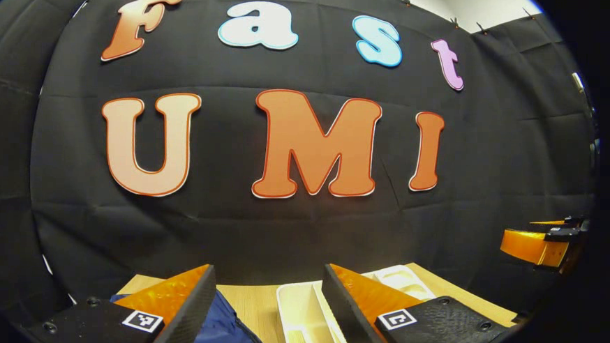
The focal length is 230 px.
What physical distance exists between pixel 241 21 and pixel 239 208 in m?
0.634

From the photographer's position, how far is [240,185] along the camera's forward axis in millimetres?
555

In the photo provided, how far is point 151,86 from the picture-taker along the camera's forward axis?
460mm

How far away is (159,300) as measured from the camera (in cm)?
6.9

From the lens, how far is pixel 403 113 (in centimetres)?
63.0

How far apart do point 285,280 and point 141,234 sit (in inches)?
18.79

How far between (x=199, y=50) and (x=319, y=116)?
0.402 m

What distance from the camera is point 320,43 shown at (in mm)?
585

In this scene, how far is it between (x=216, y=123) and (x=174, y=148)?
136 millimetres

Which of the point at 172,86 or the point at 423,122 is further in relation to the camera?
the point at 423,122

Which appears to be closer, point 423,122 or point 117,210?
point 117,210

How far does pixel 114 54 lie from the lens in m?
0.399

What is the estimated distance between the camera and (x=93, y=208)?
0.435m

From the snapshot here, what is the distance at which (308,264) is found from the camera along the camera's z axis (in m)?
0.641

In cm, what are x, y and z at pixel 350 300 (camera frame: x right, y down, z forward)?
(2.5, 6.8, 8.8)

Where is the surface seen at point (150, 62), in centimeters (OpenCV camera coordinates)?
(-42.3, -35.7, 44.8)

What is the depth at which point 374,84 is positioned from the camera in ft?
1.980

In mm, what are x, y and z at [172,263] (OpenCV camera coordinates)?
(-395, 336, 547)

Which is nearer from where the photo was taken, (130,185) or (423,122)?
(130,185)

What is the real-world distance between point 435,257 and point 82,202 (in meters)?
1.309

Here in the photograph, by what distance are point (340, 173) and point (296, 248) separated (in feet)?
0.899
